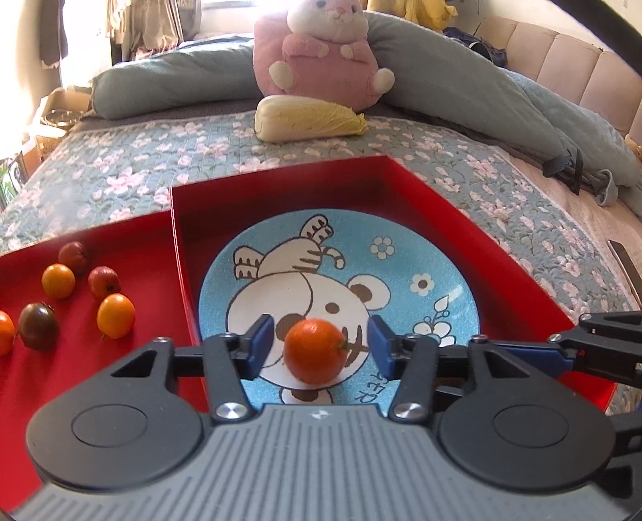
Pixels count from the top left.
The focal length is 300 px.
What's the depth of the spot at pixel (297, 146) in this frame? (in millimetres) about 475 millimetres
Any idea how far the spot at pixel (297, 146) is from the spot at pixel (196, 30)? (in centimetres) about 206 centimetres
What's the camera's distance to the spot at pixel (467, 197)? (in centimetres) about 41 centimetres
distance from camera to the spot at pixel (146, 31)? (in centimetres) about 143 centimetres
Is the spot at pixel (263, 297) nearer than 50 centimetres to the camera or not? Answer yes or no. yes
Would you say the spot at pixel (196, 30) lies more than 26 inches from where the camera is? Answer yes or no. yes
